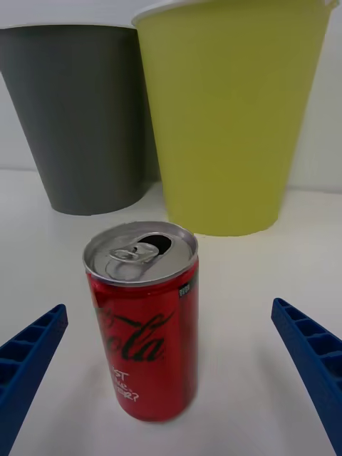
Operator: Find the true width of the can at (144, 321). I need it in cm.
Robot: Roughly 4.7 cm.
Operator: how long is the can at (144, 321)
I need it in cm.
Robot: around 10.8 cm
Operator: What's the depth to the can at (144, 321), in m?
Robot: It's 0.114 m away.
